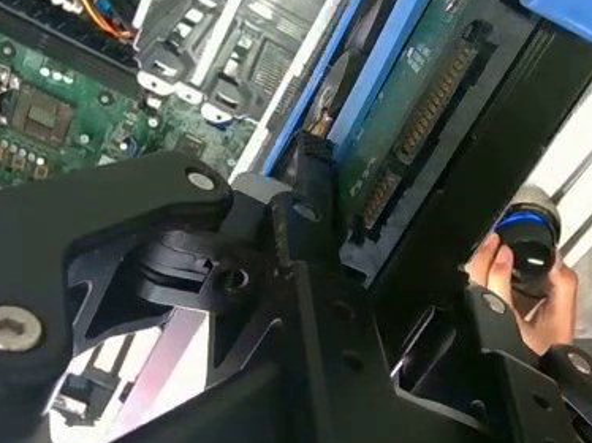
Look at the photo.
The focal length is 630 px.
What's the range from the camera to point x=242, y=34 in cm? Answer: around 44.2 cm
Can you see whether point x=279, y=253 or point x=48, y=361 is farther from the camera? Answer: point x=279, y=253
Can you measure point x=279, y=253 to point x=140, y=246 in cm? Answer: around 2.2 cm
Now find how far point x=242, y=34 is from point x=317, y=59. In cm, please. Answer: around 16.1 cm
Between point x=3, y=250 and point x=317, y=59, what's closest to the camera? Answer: point x=3, y=250
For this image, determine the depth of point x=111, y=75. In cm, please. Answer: around 45.7 cm
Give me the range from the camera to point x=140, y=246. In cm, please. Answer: around 10.1 cm
